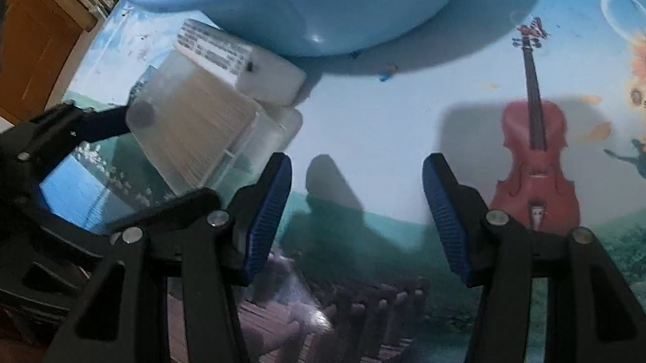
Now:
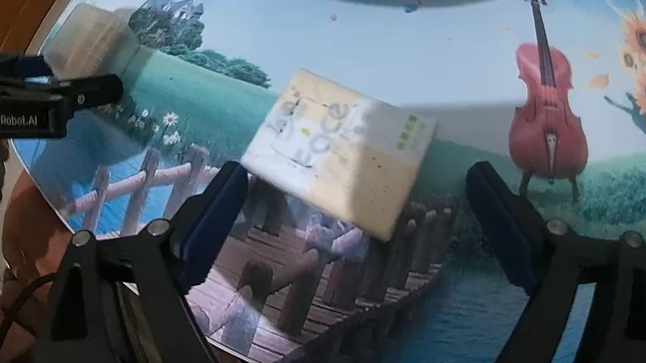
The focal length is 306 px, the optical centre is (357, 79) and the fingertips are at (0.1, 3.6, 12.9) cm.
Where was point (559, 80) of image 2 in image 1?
[551, 140]
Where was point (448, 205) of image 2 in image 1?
[419, 287]
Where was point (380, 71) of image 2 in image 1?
[355, 152]
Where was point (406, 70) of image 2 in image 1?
[381, 150]
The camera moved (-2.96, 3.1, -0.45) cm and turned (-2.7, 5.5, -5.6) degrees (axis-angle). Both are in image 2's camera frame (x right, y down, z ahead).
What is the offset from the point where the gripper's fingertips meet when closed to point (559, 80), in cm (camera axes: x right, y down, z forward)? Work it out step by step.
Same point in image 1: (551, 140)
Lens distortion: too large to triangulate
Depth by eye ≈ 13.6 cm
Right of the camera ≈ 10.7 cm
Down from the camera ≈ 0.1 cm
From the fingertips = (right, down, depth) − fingertips = (10.7, 0.1, 13.6) − (0.1, 3.6, 12.9) = (10.6, -3.5, 0.7) cm
Is that point where the fingertips would close? no
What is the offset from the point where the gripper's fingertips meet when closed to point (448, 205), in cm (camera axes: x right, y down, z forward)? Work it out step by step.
Same point in image 1: (419, 287)
Lens distortion: large, but it has little effect on this depth
Corrected for the turn = (419, 287) rotated by (2.7, -5.5, 5.6) degrees = (369, 268)
Shift in x = 369 − 448 = -79 px
Pixels from centre = 369 − 357 = 12 px
Depth = (focal length × move right − pixels from centre × move ahead) ÷ shift = (306 × (-2.96) − 12 × (-0.45)) ÷ (-79) = (-905.76 − (-5.4)) ÷ (-79) = -900.36 ÷ (-79) = 11.4 cm
Right of the camera ≈ 3.8 cm
Down from the camera ≈ 5.2 cm
From the fingertips = (right, down, depth) − fingertips = (3.8, 5.2, 11.4) − (0.1, 3.6, 12.9) = (3.7, 1.6, -1.5) cm
Is that point where the fingertips would close? maybe
